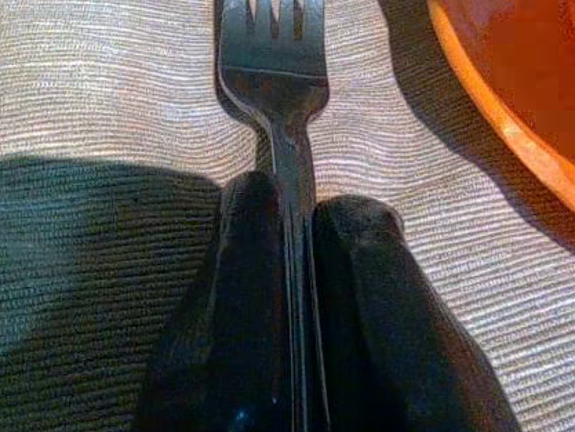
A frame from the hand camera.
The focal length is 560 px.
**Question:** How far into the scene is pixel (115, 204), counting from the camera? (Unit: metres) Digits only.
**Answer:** 0.104

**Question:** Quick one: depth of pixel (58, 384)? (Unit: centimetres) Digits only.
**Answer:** 8.7

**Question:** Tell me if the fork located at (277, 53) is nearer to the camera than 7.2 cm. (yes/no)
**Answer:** no

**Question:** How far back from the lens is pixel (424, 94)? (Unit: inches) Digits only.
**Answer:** 5.2

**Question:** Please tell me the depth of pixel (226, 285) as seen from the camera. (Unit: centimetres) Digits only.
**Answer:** 7.1

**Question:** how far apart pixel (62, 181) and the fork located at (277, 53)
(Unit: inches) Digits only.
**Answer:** 2.3

